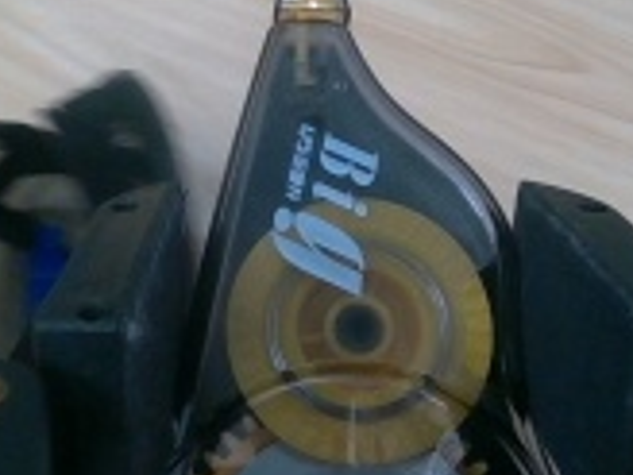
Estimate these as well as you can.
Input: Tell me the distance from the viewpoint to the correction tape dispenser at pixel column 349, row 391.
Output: 3.3 inches
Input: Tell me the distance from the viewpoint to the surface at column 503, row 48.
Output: 10.6 inches
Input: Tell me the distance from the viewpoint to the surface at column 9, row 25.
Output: 11.3 inches
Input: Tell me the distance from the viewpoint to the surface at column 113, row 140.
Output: 7.6 inches
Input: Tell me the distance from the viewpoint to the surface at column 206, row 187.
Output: 10.0 inches
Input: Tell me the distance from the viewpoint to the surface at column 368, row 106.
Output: 3.5 inches
